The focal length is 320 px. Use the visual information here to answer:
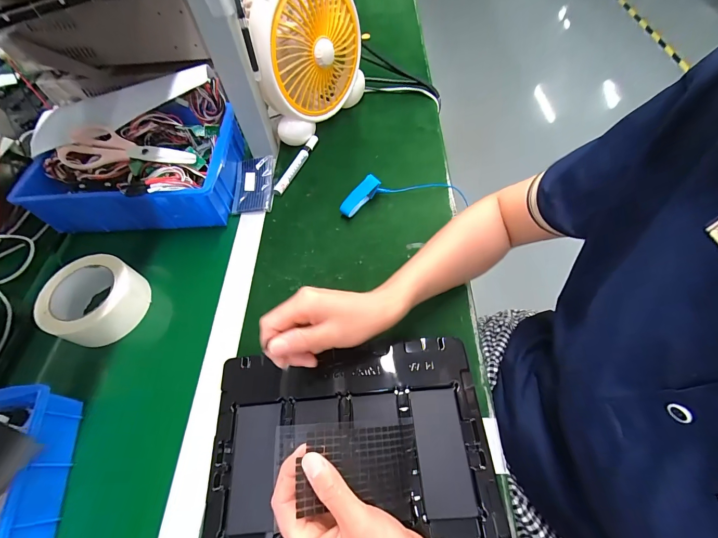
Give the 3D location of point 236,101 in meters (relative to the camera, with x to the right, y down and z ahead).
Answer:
(-0.189, -0.261, 0.494)

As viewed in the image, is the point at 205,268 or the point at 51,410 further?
the point at 205,268

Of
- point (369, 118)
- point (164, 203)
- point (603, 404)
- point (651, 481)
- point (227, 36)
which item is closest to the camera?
point (651, 481)

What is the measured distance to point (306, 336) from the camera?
0.292m

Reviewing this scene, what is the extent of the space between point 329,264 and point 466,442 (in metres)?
0.270

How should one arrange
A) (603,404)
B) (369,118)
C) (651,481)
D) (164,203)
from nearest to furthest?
1. (651,481)
2. (603,404)
3. (164,203)
4. (369,118)

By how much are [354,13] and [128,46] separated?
0.364 metres

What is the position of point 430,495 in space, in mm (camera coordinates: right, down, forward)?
(68, 214, 305)

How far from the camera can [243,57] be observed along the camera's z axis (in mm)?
429

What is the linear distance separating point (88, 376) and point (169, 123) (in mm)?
389

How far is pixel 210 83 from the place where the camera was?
0.485 m

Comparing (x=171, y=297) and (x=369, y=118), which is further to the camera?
(x=369, y=118)

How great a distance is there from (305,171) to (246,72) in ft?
0.536

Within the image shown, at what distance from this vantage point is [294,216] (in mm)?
503

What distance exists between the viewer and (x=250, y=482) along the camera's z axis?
32.2 cm

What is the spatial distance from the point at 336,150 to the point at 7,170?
535mm

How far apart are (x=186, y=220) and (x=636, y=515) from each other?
23.13 inches

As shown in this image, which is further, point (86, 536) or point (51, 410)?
point (86, 536)

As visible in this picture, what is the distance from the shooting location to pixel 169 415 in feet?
1.703

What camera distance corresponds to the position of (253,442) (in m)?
0.340

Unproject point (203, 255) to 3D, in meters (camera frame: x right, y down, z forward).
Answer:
(-0.251, -0.022, 0.517)

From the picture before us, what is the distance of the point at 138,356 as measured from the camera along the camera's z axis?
494 millimetres

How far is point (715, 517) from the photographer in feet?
0.609
